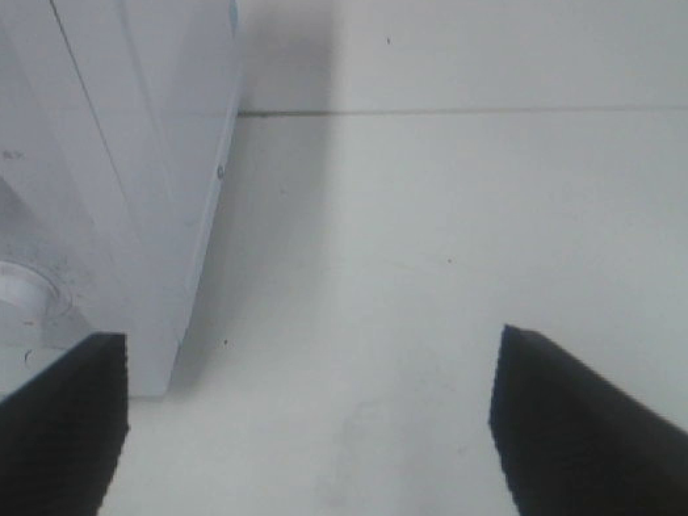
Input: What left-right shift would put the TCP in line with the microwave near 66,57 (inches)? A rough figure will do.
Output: Left: 3 inches
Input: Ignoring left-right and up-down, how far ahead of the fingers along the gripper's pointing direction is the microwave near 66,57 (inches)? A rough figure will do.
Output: Approx. 5 inches
